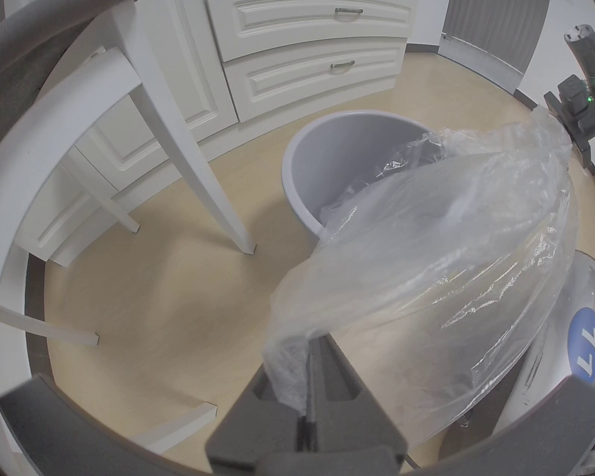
Is the camera closer to the spot at 162,364 than to the spot at 372,71? Answer: yep
From where this photo was taken, how far away is the spot at 192,347? Answer: 32.5 cm
Depth check: which is nearer the camera, the spot at 247,197 or the spot at 354,105? Answer: the spot at 247,197
Identify whichever of the spot at 193,283 and the spot at 227,380 lies farther from the camera. Answer: the spot at 193,283
